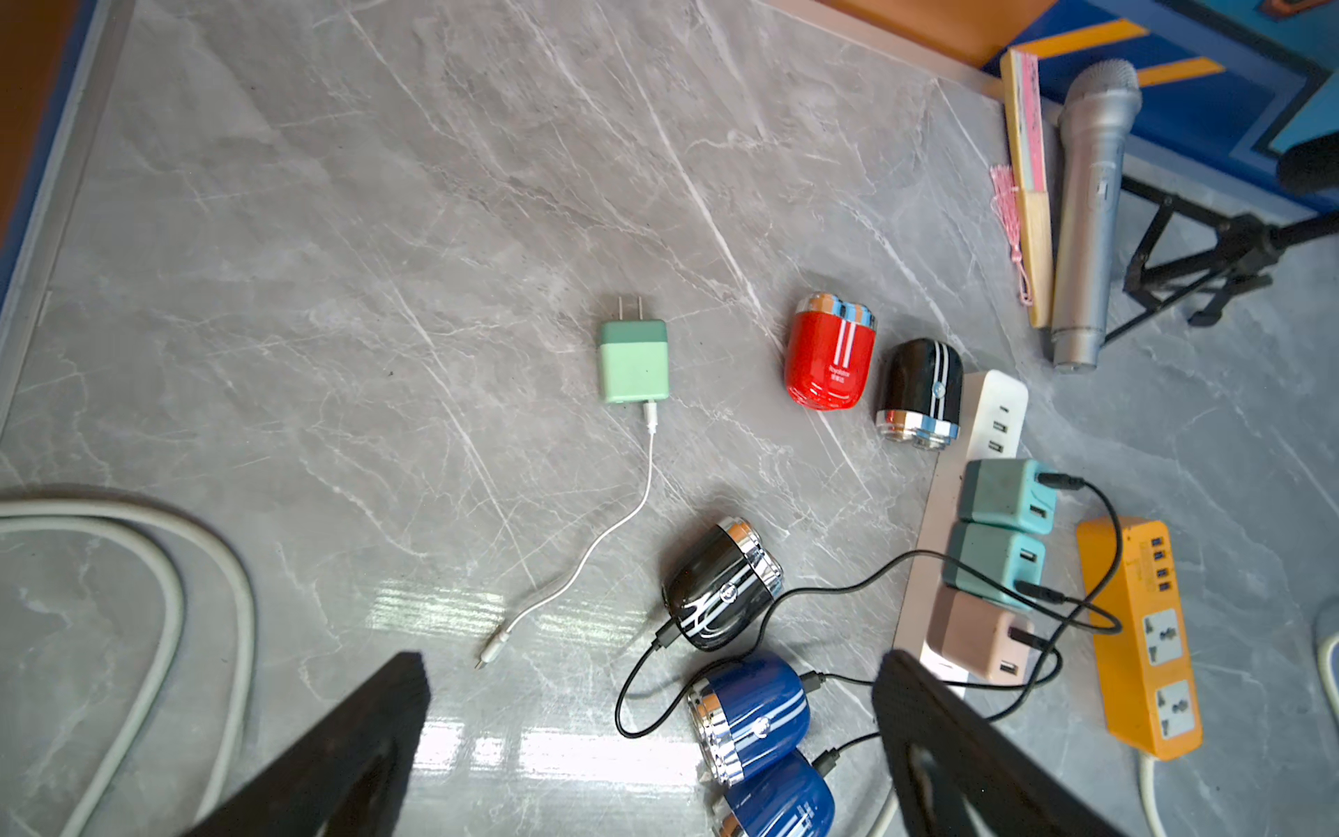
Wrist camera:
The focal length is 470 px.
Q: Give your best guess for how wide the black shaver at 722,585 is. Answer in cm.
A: It measures about 6.7 cm.
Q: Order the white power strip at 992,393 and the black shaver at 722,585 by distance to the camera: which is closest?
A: Pretty sure it's the black shaver.
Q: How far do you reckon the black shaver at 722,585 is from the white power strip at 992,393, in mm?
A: Best guess: 238 mm.
